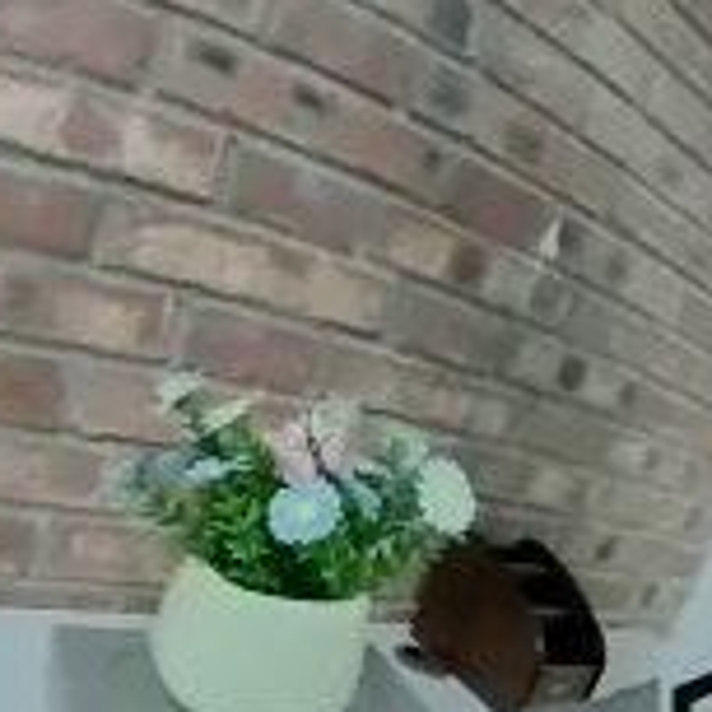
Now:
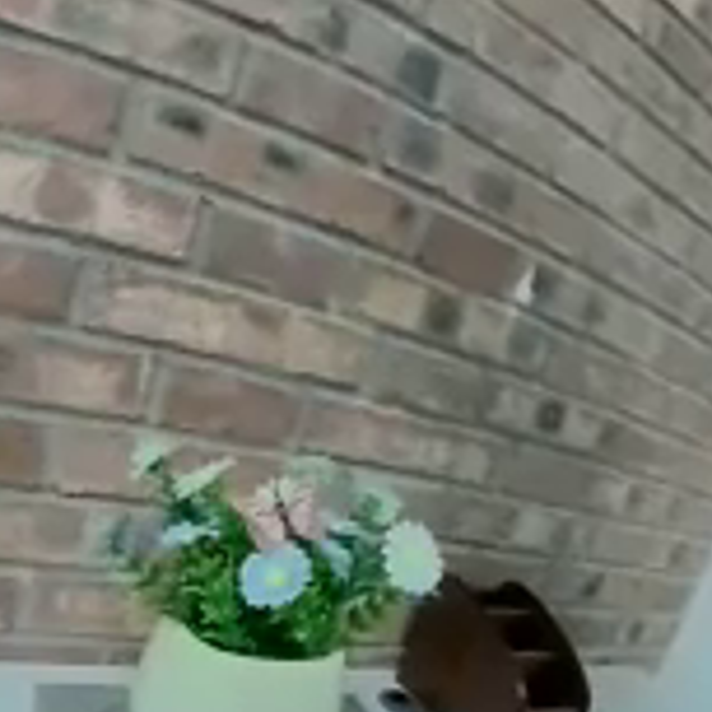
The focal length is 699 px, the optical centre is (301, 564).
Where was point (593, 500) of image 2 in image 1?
[610, 460]
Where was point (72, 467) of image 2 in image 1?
[91, 409]
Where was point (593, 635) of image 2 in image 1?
[606, 596]
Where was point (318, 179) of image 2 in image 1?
[347, 121]
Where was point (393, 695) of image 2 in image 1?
[408, 650]
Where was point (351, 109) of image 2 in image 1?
[381, 52]
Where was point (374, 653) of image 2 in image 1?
[390, 607]
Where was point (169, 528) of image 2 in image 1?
[195, 465]
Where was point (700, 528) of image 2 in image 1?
out of view
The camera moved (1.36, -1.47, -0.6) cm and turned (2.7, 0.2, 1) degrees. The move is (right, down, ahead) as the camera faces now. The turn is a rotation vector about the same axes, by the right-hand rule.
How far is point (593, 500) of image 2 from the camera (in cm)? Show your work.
Match in image 1: (610, 460)
Lens distortion: too large to triangulate
Estimated depth ≈ 77.2 cm
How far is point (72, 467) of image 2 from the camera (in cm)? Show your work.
Match in image 1: (91, 409)
Lens distortion: too large to triangulate
Estimated depth ≈ 49.3 cm
